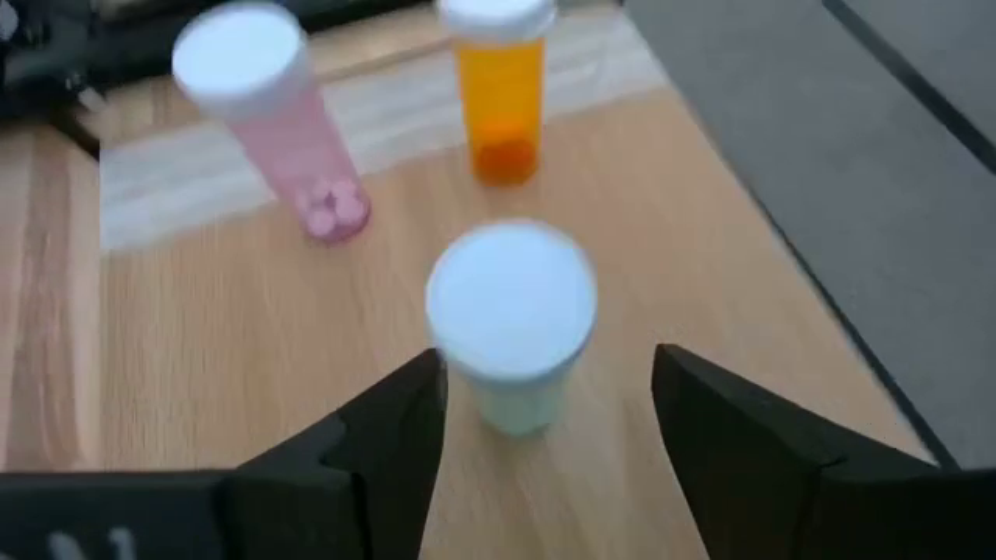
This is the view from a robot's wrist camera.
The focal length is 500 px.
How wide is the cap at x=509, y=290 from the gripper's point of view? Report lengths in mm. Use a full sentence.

Measured across, the cap at x=509, y=290 comes to 25 mm.

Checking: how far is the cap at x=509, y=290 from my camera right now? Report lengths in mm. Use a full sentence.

The cap at x=509, y=290 is at a depth of 74 mm.

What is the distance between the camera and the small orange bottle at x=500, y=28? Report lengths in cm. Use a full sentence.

Looking through the camera, the small orange bottle at x=500, y=28 is about 10.6 cm away.

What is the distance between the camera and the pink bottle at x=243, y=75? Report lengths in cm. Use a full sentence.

The range from the camera to the pink bottle at x=243, y=75 is 9.8 cm.

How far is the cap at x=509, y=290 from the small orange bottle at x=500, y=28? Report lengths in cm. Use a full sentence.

Between the cap at x=509, y=290 and the small orange bottle at x=500, y=28, the distance is 6.4 cm.

